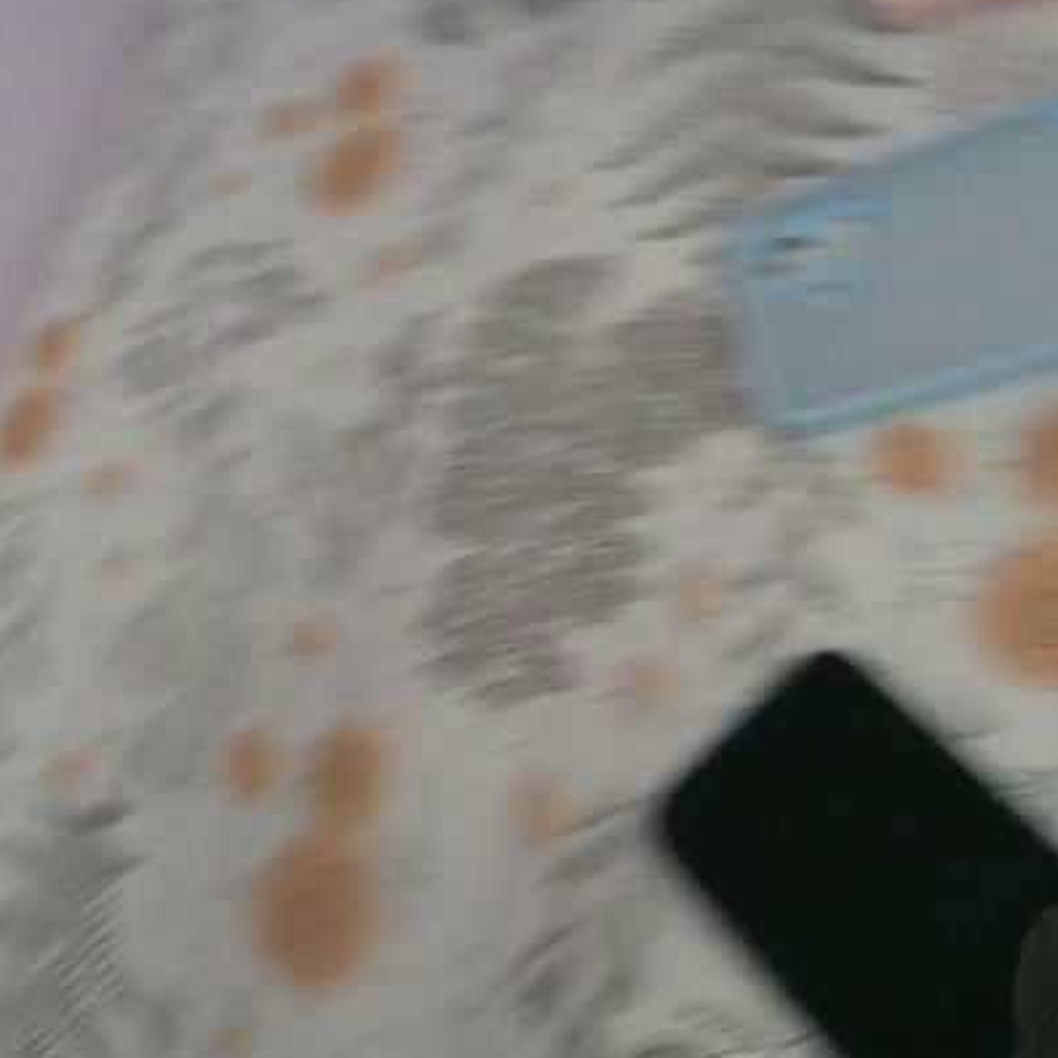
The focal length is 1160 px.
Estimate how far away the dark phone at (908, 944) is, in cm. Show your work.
Actual span ≈ 6.5 cm
Opposite edges: (819, 1022), (1035, 836)
Span in pixels = √((1035 − 819)² + (1022 − 836)²) = 285 px
Distance = focal length × actual span ÷ span in pixels = 1160 × 6.5 ÷ 285 = 26.5 cm
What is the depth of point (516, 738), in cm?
33.3
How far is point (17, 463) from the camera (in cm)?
49.5
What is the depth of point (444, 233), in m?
0.42
